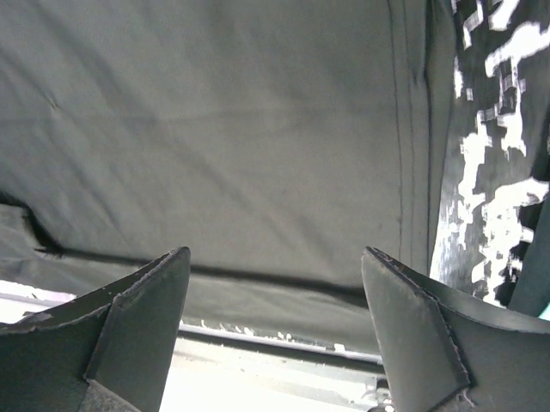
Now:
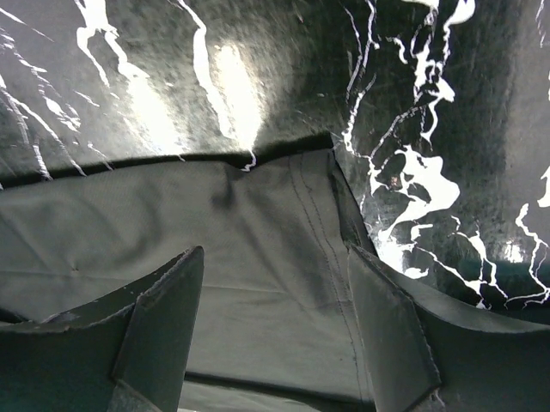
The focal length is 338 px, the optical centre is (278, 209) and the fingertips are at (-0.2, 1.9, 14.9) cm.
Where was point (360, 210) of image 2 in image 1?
out of view
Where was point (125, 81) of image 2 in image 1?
out of view
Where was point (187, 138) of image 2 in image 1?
out of view
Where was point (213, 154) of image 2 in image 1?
out of view
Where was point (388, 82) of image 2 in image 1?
out of view
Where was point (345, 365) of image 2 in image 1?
[386, 234]
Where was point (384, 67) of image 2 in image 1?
out of view
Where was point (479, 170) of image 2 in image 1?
out of view
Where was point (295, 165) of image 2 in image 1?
out of view
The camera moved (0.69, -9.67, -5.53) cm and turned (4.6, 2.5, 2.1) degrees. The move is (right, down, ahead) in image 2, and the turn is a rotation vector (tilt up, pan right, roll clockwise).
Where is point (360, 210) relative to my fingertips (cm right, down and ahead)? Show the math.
In image 1: out of view, so can't triangulate
Depth ≈ 17.6 cm
Right of the camera = (x - centre x) * depth / focal length = (360 - 278) * 17.6 / 338 = 4.3 cm
Down from the camera = (y - centre y) * depth / focal length = (210 - 209) * 17.6 / 338 = 0.1 cm
Offset = (right, down, depth) - fingertips = (4.3, 0.1, 17.6) - (-0.2, 1.9, 14.9) = (4.5, -1.8, 2.7) cm
Would closing now pinch that exact spot? no
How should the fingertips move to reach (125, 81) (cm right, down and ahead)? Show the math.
In image 1: out of view, so can't triangulate
Depth ≈ 15.9 cm
Right of the camera = (x - centre x) * depth / focal length = (125 - 278) * 15.9 / 338 = -7.2 cm
Down from the camera = (y - centre y) * depth / focal length = (81 - 209) * 15.9 / 338 = -6.0 cm
Offset = (right, down, depth) - fingertips = (-7.2, -6.0, 15.9) - (-0.2, 1.9, 14.9) = (-7.0, -7.9, 1.0) cm
Would closing now pinch that exact spot? no
